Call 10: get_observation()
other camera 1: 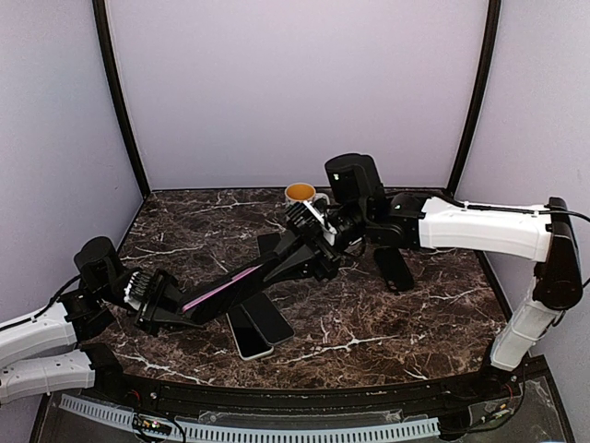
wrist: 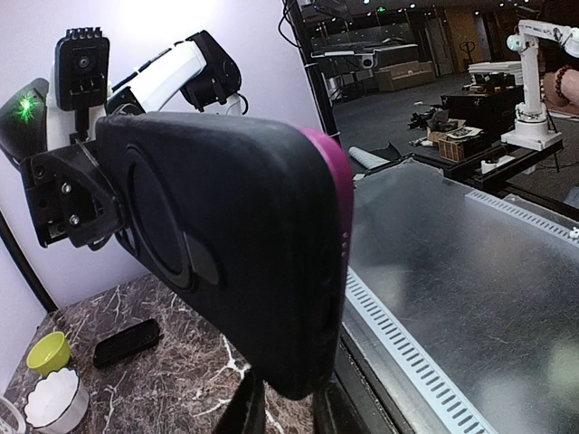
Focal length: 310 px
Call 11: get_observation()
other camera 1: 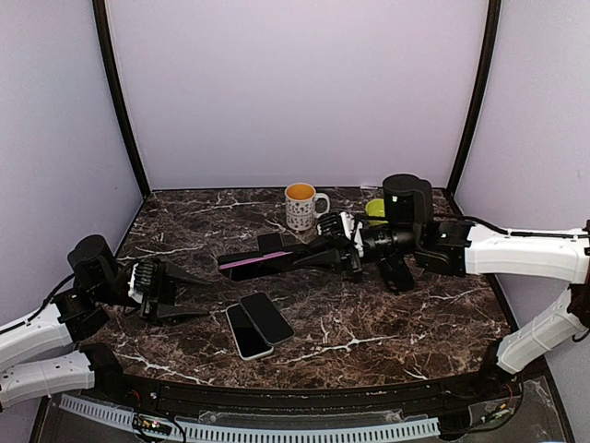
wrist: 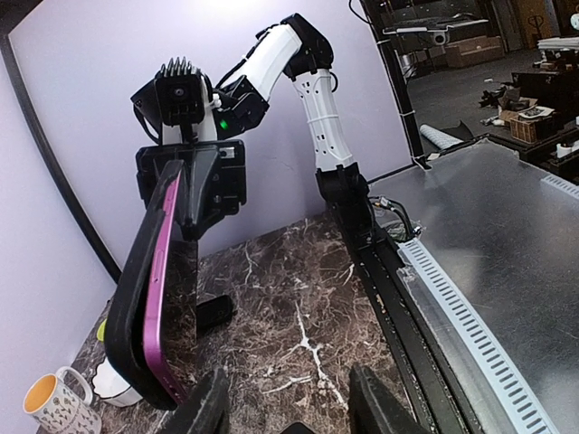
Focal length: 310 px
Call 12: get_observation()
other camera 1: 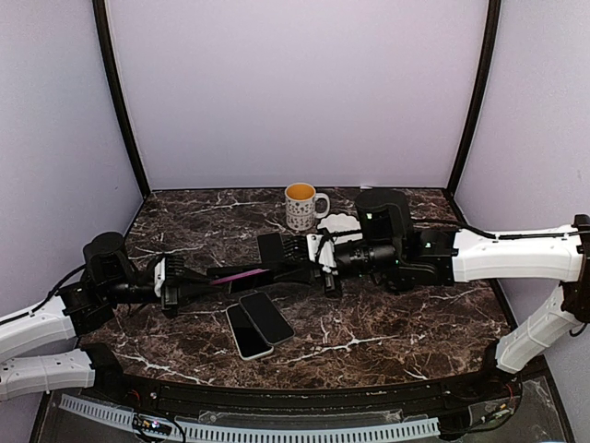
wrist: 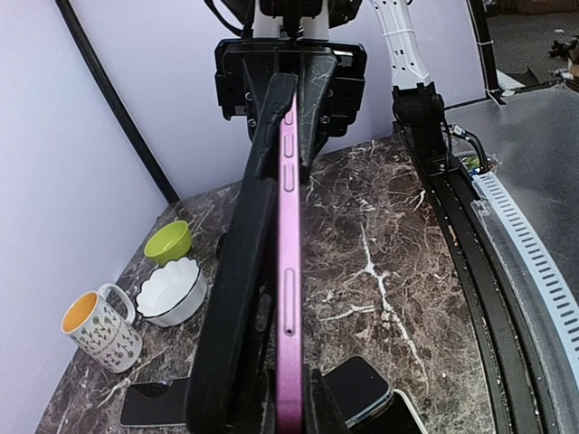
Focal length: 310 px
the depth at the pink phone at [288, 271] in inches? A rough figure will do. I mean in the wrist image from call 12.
3
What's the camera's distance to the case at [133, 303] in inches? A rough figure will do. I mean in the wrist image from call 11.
4
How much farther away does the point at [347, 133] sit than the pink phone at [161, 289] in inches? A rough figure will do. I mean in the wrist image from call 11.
27
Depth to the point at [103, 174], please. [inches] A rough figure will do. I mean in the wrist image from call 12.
30
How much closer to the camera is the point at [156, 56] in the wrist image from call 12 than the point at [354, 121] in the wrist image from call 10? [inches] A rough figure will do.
168
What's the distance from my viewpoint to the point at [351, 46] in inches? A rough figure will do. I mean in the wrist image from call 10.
27
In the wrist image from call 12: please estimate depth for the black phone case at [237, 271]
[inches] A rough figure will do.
3
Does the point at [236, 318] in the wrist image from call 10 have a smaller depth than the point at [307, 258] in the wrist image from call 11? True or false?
true
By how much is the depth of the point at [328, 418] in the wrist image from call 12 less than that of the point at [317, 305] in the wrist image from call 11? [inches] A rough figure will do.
17
